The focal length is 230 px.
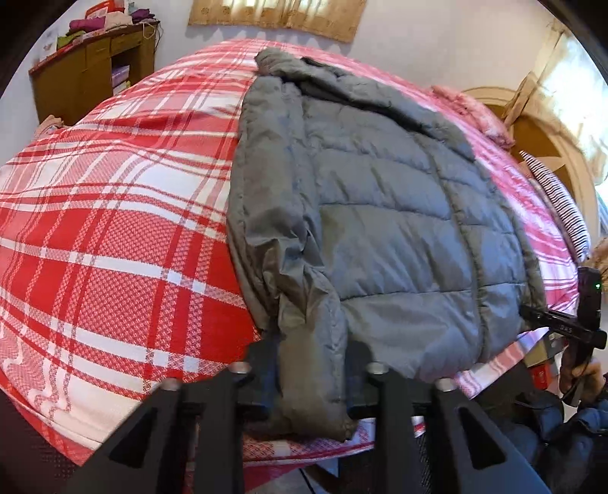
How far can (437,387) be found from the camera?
6.4 centimetres

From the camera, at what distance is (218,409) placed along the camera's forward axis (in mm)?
55

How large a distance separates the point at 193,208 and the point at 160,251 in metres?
0.037

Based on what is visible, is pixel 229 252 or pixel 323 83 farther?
pixel 323 83

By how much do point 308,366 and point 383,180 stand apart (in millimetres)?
172

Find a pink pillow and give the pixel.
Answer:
[475, 110]

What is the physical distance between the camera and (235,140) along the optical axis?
18.5 centimetres

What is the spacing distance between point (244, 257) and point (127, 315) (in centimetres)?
6.7

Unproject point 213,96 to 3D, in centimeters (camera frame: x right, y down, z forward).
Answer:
(-11.8, -20.8, 22.4)

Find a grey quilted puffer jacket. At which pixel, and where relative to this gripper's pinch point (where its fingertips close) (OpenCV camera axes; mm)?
(399, 227), offset (75, -62, 47)

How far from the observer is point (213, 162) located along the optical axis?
0.531 ft

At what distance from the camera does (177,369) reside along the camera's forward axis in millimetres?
82

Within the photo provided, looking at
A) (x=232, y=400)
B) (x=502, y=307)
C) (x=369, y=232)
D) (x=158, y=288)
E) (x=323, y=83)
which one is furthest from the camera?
(x=323, y=83)

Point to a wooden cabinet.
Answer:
(91,72)

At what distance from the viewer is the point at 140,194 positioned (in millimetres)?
122

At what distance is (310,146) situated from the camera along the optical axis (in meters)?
0.191

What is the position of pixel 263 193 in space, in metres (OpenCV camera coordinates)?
(-0.023, -0.037, 0.122)

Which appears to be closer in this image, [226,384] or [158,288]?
[226,384]

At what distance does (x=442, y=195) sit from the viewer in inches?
8.65

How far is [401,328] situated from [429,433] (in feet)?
0.304
